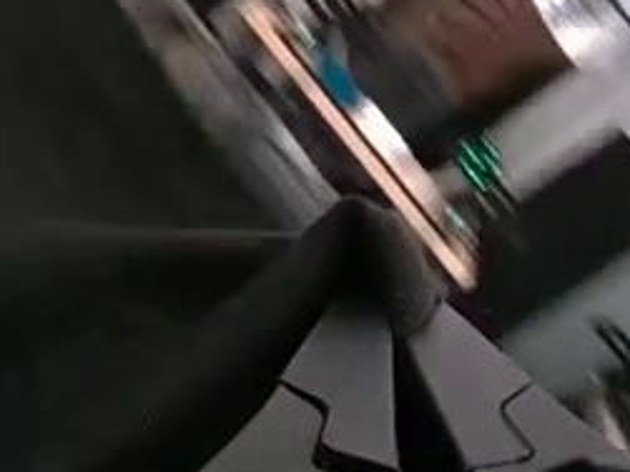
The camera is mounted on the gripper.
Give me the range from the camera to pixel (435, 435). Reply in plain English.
Its depth is about 0.07 m.
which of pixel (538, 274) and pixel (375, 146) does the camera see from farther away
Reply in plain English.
pixel (538, 274)
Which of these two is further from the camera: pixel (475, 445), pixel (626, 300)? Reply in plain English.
I think pixel (626, 300).
